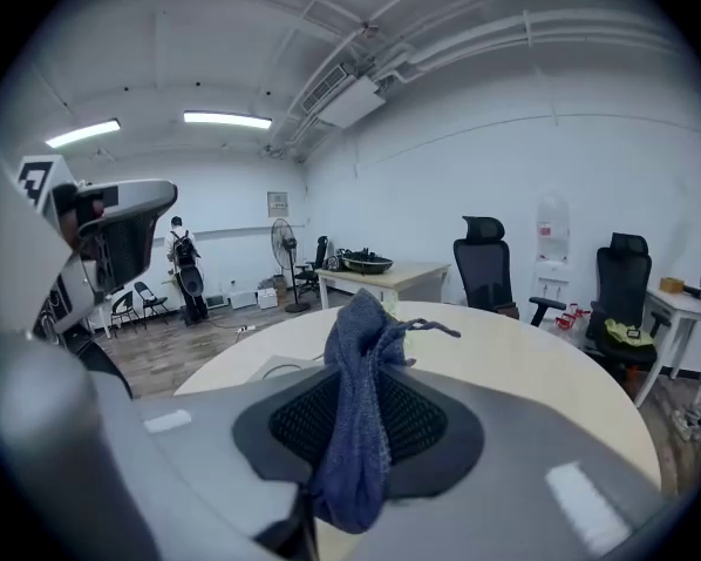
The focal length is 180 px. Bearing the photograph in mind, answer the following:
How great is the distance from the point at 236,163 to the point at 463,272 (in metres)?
4.282

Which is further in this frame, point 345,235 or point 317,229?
point 317,229

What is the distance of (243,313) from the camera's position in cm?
278.6

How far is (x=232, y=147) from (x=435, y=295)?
439.4 cm

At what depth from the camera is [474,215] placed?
1.501 meters

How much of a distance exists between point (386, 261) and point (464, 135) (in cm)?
161.5

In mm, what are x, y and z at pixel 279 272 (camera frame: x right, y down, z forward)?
(-1670, -175, 4027)

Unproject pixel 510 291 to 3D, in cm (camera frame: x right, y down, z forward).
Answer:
(107.3, 8.2, 93.3)

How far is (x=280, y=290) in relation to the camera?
3.688 metres

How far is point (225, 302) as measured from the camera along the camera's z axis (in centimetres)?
318.2

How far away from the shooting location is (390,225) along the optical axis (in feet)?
7.774

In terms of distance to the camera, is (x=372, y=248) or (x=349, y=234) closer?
(x=372, y=248)

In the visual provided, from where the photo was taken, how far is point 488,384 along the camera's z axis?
26.3 centimetres

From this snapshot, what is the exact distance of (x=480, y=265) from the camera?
0.912m

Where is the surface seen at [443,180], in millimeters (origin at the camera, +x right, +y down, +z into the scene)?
(1026, -1115, 1650)

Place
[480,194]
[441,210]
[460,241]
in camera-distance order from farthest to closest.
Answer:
[441,210] > [480,194] > [460,241]

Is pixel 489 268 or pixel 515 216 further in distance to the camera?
pixel 515 216

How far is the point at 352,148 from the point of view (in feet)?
8.460

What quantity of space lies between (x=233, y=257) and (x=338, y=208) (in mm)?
2371

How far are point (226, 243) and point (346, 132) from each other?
3128mm

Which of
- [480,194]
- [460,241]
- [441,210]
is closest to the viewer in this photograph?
[460,241]

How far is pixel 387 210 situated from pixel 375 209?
225 millimetres

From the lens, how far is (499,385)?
0.820ft
